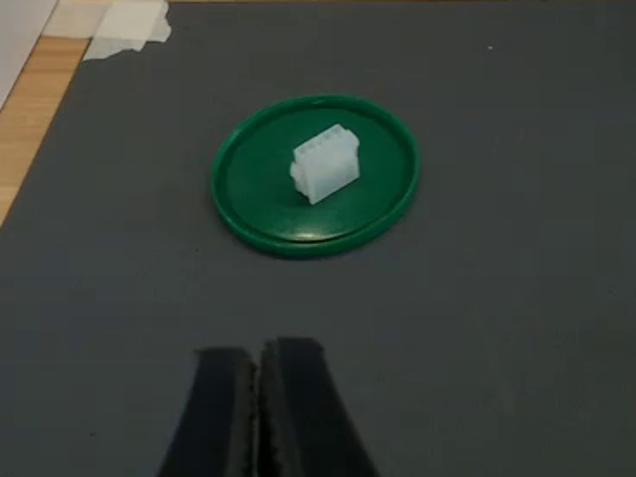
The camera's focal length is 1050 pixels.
What's the straight distance from the green lid at (251, 199) over to the white terminal at (325, 163)?
a: 36 mm
b: 24 mm
c: 16 mm
a
Give the depth of the dark grey mat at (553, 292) relative to the camera.
a: 201 mm
b: 384 mm
b
Quick check: the white terminal wider than 20 mm?
a: Yes
b: No
a
From this photo, how wide is the green lid?
a: 320 mm
b: 86 mm
c: 166 mm
d: 617 mm
b
How far off is the green lid from whoever took this picture?
a: 437 mm
b: 2030 mm
c: 203 mm
d: 942 mm
a
What's the camera depth reading for the white terminal?
a: 777 mm
b: 232 mm
c: 425 mm
c
